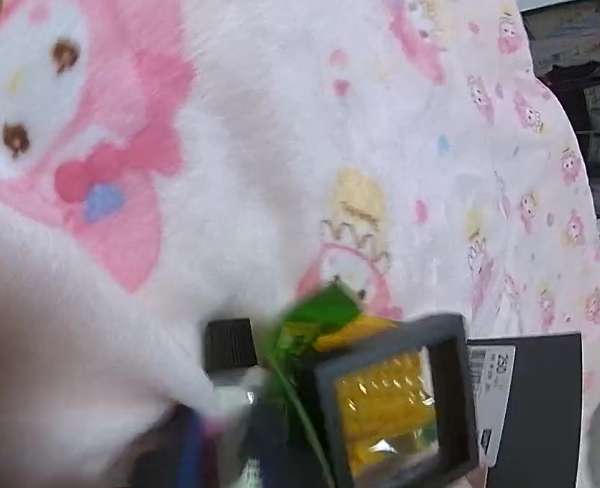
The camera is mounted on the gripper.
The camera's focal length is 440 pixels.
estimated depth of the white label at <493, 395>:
31.7 cm
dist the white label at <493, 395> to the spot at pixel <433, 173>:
17.7 cm
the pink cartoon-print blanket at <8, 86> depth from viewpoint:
7.1 cm
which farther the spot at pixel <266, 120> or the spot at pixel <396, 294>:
the spot at pixel <396, 294>
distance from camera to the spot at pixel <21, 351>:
8.0 cm
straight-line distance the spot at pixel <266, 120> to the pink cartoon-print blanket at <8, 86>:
8.6 cm
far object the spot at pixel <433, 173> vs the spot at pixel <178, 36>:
the spot at pixel <433, 173>
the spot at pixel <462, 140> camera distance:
34.8 cm
